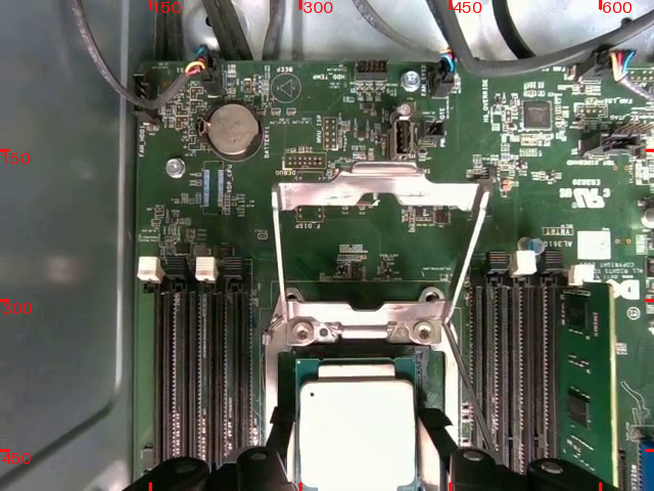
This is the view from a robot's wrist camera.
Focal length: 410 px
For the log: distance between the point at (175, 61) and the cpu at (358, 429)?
15.9 cm.

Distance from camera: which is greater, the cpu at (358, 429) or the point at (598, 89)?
The point at (598, 89).

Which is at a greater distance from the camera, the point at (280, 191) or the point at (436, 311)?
The point at (436, 311).

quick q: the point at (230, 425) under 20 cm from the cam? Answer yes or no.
Yes.

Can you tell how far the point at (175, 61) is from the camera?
16.3 cm.

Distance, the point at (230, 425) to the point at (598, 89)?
20.1 cm.

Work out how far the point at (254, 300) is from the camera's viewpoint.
16.0 cm.

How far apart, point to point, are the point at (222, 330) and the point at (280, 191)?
7.1 cm.

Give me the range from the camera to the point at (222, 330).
15.8 cm.

